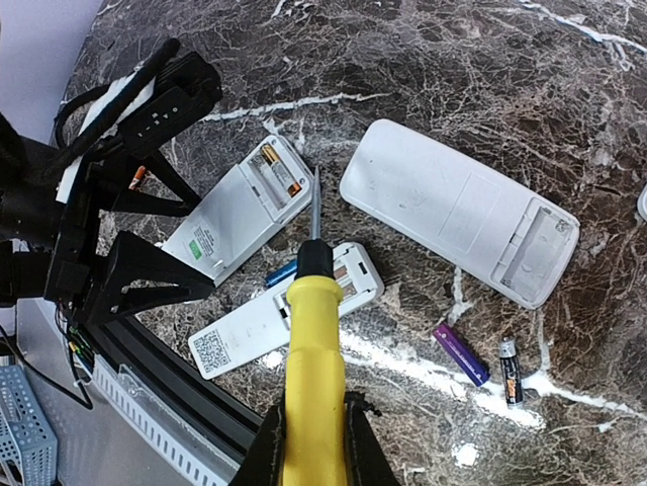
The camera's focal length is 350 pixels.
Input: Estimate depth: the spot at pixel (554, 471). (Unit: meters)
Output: 0.145 m
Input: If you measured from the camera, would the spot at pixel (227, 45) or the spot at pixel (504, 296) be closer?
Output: The spot at pixel (504, 296)
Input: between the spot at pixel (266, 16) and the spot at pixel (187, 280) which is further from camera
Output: The spot at pixel (266, 16)
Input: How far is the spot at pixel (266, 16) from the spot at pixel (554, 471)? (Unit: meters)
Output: 0.395 m
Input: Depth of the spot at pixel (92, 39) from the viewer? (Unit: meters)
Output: 0.404 m
